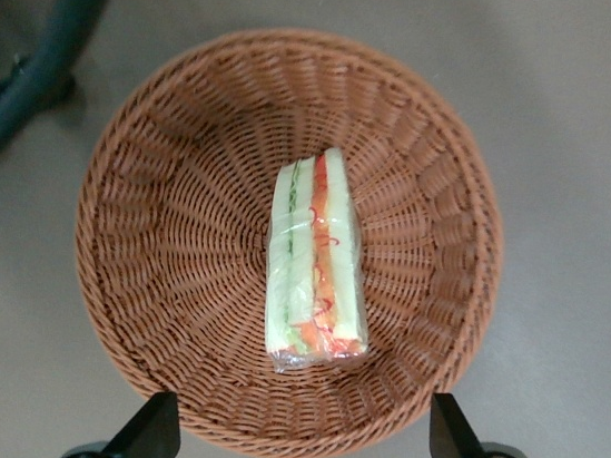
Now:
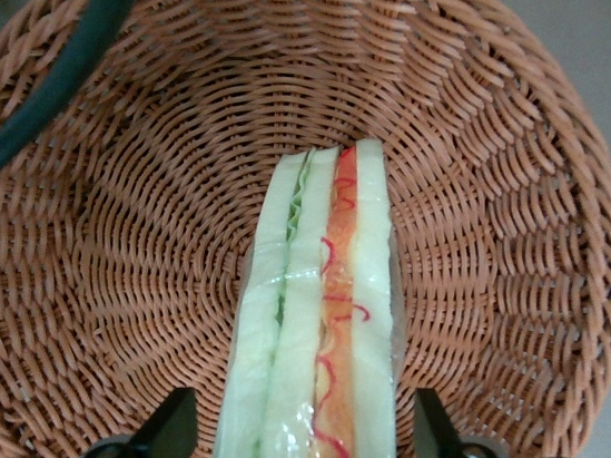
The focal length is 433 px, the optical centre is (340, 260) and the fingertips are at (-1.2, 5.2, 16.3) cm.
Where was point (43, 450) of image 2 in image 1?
[157, 375]
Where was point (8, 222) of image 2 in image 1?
[118, 234]
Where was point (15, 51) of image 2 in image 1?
[120, 130]
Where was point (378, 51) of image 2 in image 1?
[331, 94]
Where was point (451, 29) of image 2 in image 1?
[368, 77]
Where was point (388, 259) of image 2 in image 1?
[348, 212]
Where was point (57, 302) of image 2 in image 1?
[149, 285]
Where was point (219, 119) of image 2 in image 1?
[239, 151]
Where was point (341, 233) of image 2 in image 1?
[319, 202]
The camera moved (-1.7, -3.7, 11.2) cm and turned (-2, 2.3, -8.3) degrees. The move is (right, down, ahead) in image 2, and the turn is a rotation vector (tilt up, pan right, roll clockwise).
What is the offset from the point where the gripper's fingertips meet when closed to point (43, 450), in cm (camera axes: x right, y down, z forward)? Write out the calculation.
In image 1: (157, 375)
Lens distortion: small
Corrected for the turn = (157, 375) rotated by (2, -2.3, 8.3) degrees = (124, 332)
Parallax in y = 332 - 450 = -118 px
Pixels from centre = 332 - 260 = 72 px
Depth = (focal length · move down - pixels from centre · move ahead) / parallax = (433 · (-3.7) - 72 · 11.2) / (-118) = (-1602.1 - 806.4) / (-118) = -2408.5 / (-118) = 20.4 cm
Right of the camera = (x - centre x) · depth / focal length = (43 - 340) · 20.4 / 433 = -14.0 cm
Down from the camera = (y - centre y) · depth / focal length = (450 - 260) · 20.4 / 433 = 9.0 cm
Offset = (right, down, depth) - fingertips = (-14.0, 9.0, 20.4) - (-1.2, 5.2, 16.3) = (-12.8, 3.8, 4.1) cm
Between the fingers? no
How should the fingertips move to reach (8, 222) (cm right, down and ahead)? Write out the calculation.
In image 1: (118, 234)
Lens distortion: small
Corrected for the turn = (118, 234) rotated by (2, -2.3, 8.3) degrees = (102, 184)
Parallax in x = 102 - 8 = 94 px
Pixels from centre = 102 - 340 = -238 px
Depth = (focal length · move right - pixels from centre · move ahead) / parallax = (433 · (-1.7) - (-238) · 11.2) / 94 = (-736.1 - (-2665.6)) / 94 = 1929.5 / 94 = 20.5 cm
Right of the camera ≈ -15.9 cm
Down from the camera ≈ -1.8 cm
Offset = (right, down, depth) - fingertips = (-15.9, -1.8, 20.5) - (-1.2, 5.2, 16.3) = (-14.7, -7.0, 4.2) cm
Between the fingers? no
